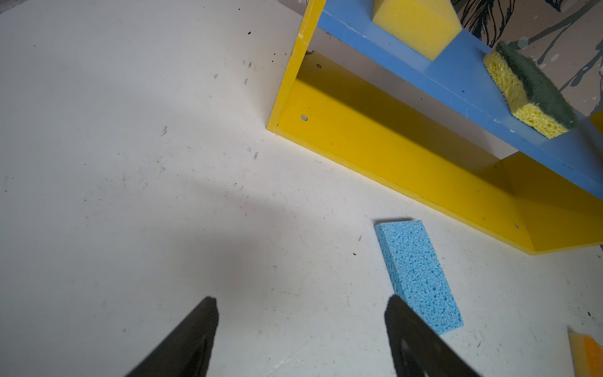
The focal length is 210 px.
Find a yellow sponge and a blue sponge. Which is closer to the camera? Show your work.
Yellow sponge: pixel (424, 22), depth: about 18.3 cm
Blue sponge: pixel (419, 281), depth: about 25.1 cm
Compare the depths: 18.3 < 25.1
Answer: yellow sponge
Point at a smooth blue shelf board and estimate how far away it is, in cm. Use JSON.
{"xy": [455, 79], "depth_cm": 20.9}
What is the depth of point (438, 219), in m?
0.329
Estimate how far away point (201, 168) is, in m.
0.225
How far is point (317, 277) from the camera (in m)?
0.221
